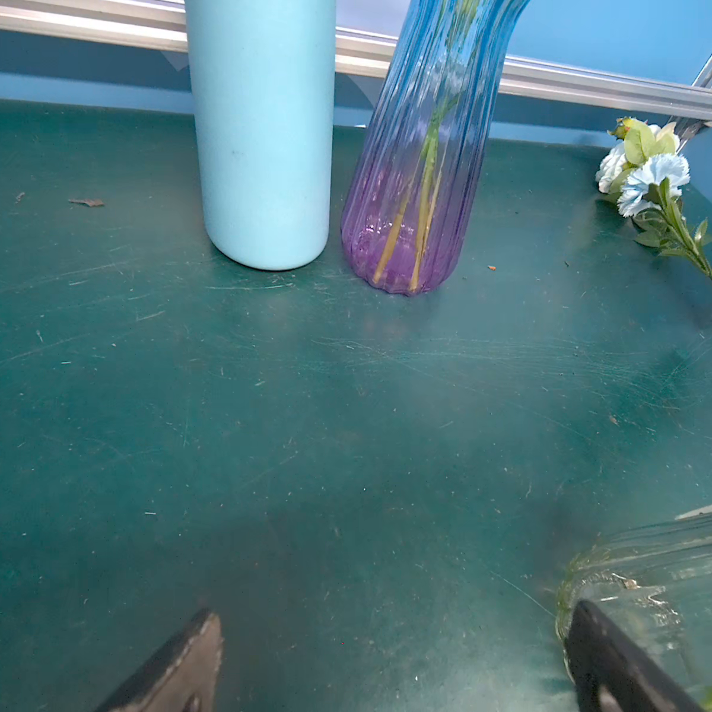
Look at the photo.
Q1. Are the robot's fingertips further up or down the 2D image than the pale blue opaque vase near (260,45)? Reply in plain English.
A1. The robot's fingertips are further down in the 2D image.

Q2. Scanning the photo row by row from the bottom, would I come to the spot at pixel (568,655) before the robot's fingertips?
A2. Yes.

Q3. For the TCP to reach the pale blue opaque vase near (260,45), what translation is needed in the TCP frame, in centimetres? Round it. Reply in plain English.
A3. Shift 7cm to the left, 14cm up and 19cm forward.

